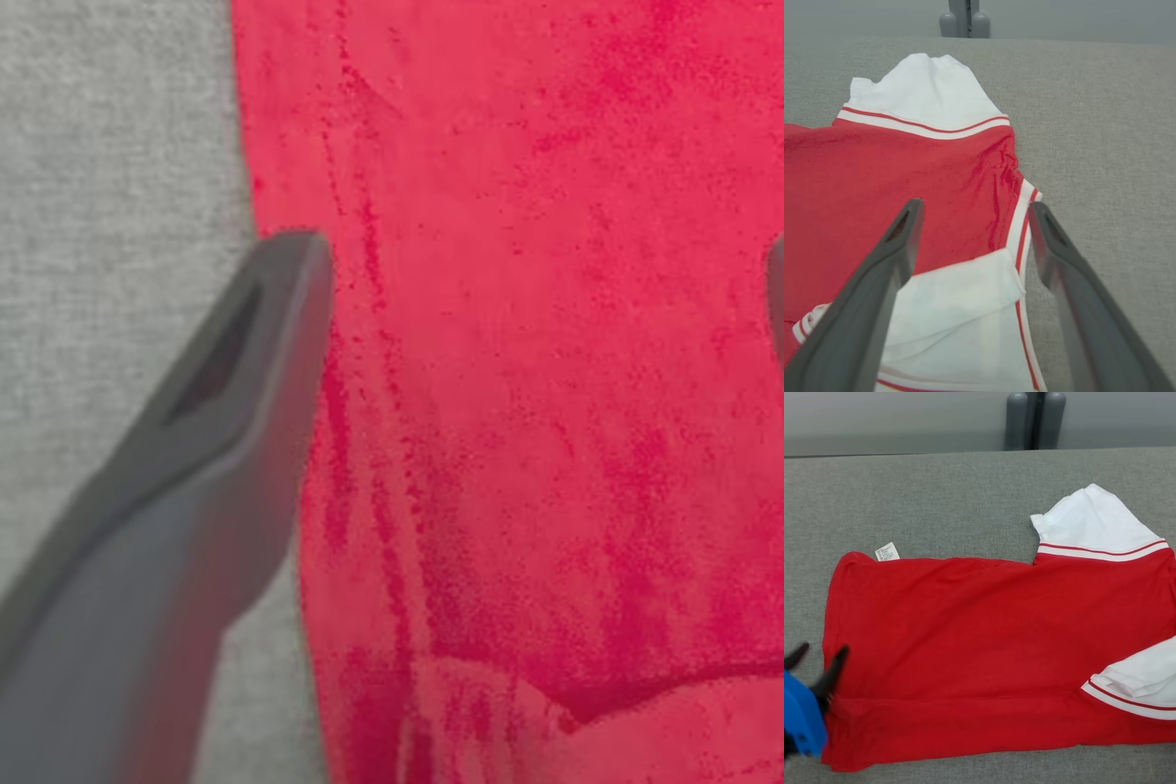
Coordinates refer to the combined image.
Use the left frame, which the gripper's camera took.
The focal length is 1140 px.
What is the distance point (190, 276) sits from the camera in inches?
6.68

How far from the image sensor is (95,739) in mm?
68

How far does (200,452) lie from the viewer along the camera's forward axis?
0.082 m

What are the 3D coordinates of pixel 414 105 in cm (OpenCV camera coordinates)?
(0.3, -4.4, 17.3)

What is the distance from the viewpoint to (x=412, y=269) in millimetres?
168

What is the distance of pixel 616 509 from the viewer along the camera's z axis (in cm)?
16.1

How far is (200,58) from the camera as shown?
17.6 centimetres

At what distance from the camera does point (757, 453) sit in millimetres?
163

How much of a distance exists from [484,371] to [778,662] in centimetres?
5.7

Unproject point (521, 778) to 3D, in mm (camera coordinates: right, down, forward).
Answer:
(17, 47, 148)

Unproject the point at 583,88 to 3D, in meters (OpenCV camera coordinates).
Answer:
(0.030, -0.048, 0.174)

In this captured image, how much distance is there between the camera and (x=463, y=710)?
0.493 ft

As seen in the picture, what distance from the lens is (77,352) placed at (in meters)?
0.167
